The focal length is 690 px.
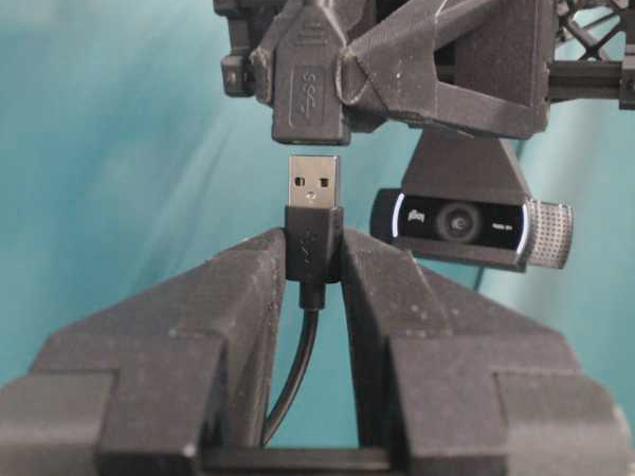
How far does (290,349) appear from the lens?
1.233ft

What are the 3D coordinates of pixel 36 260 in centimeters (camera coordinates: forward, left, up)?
(26.4, 10.8, -0.9)

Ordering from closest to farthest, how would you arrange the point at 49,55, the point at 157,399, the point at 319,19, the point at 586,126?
the point at 157,399 < the point at 319,19 < the point at 49,55 < the point at 586,126

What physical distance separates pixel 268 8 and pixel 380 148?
0.272m

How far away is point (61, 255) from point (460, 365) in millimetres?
228

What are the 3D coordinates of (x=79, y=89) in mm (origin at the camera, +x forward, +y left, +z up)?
(262, 90, 57)

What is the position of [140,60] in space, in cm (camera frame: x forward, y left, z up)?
(28.1, 7.2, 7.2)

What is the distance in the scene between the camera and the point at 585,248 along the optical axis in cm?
57.6

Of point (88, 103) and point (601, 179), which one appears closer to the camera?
point (88, 103)

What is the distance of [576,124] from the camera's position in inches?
21.04

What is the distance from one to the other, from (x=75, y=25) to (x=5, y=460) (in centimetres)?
22.6

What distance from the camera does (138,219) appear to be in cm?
29.5

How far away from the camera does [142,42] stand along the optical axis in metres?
0.280

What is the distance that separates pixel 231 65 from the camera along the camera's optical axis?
16.6 centimetres

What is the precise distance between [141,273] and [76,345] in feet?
0.753

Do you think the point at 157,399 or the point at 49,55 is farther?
the point at 49,55

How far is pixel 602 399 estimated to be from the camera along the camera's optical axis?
70 mm

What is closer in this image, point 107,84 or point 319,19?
point 319,19

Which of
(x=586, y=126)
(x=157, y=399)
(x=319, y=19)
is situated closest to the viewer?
(x=157, y=399)

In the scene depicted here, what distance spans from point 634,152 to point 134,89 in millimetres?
477

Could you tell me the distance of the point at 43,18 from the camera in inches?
9.74

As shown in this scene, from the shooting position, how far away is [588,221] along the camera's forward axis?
1.866 ft

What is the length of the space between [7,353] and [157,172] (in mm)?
94
